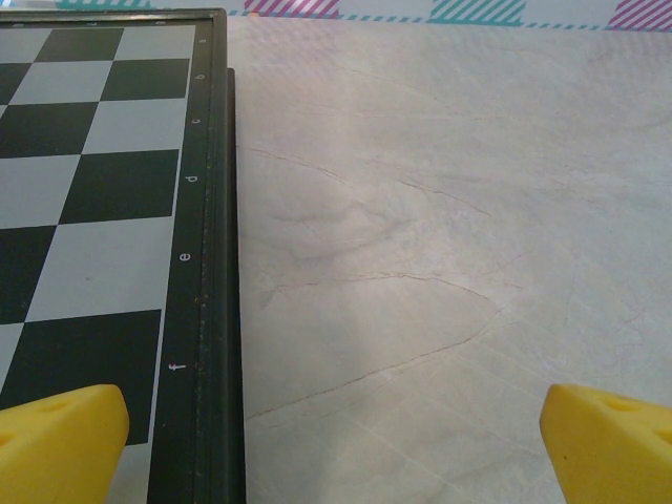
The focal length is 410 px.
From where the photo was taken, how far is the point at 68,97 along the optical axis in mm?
195

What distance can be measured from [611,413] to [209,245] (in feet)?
0.40

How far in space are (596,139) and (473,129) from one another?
0.08 m

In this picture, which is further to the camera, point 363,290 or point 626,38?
point 626,38

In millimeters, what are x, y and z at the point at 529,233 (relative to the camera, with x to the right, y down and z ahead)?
(102, -10, 210)

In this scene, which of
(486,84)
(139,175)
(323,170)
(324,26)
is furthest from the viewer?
(324,26)

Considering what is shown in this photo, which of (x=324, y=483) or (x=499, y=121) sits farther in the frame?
(x=499, y=121)

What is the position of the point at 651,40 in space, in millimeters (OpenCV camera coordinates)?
(285, -189, 363)

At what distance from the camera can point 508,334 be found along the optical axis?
0.17 m

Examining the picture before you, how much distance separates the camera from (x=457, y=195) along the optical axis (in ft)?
0.74

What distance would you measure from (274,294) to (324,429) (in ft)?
0.20

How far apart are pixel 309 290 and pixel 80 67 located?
168 mm

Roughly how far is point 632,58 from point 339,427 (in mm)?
387

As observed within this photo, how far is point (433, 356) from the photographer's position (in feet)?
0.54

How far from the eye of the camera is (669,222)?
0.22m

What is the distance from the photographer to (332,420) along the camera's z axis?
148mm

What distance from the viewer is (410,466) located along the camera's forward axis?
0.14 metres

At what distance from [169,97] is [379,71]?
0.17 m

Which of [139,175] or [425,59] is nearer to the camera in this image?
[139,175]

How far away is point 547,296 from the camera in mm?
186

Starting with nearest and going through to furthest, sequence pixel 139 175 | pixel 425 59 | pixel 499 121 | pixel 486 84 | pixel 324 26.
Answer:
1. pixel 139 175
2. pixel 499 121
3. pixel 486 84
4. pixel 425 59
5. pixel 324 26

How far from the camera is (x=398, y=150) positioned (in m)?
0.25

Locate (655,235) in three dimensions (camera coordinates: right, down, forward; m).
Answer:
(0.170, -0.009, 0.213)
